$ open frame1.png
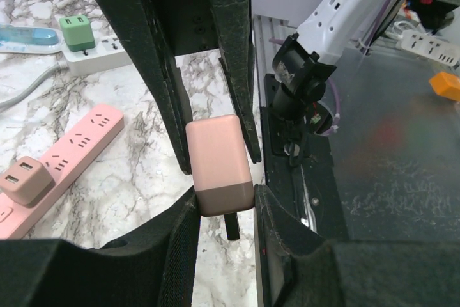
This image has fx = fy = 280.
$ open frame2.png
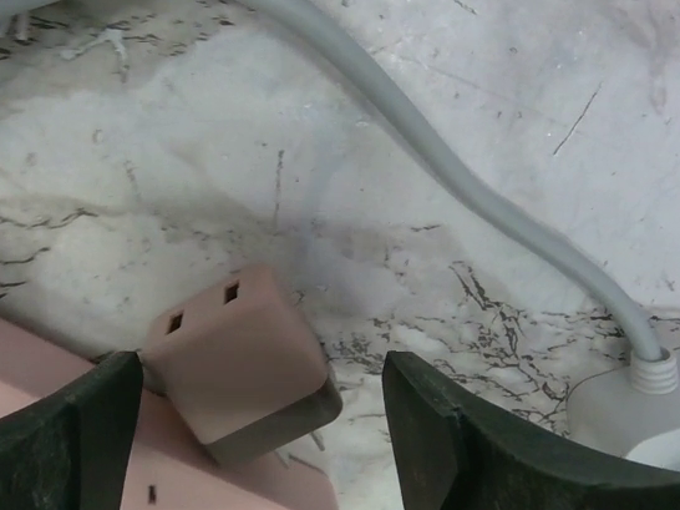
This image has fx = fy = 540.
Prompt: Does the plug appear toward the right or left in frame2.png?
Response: left

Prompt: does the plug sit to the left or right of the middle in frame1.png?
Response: left

